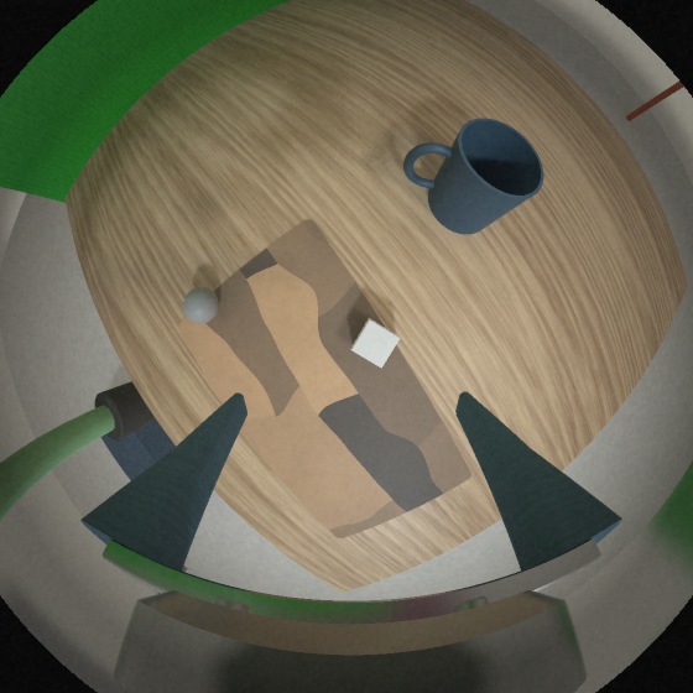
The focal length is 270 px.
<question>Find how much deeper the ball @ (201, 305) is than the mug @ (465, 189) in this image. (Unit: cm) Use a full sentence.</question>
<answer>Along the optical axis, the ball @ (201, 305) is offset behind the mug @ (465, 189) by 7.8 centimetres.</answer>
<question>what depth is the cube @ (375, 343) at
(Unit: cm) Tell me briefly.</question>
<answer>The cube @ (375, 343) appears at a camera distance of 25.1 centimetres.</answer>
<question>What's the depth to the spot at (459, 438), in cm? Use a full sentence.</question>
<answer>In this image, the depth of the spot at (459, 438) is roughly 29.7 centimetres.</answer>
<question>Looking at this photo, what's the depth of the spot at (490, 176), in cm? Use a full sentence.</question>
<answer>The range from the camera to the spot at (490, 176) is 22.0 centimetres.</answer>
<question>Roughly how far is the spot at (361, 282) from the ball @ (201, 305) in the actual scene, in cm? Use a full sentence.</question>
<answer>As the crow flies, the spot at (361, 282) to the ball @ (201, 305) is 17.7 centimetres.</answer>
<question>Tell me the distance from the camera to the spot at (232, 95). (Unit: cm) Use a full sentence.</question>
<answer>In this image, the depth of the spot at (232, 95) is roughly 25.1 centimetres.</answer>
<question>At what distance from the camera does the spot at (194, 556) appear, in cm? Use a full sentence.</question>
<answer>Seen from the camera, the spot at (194, 556) lies at a depth of 154.1 centimetres.</answer>
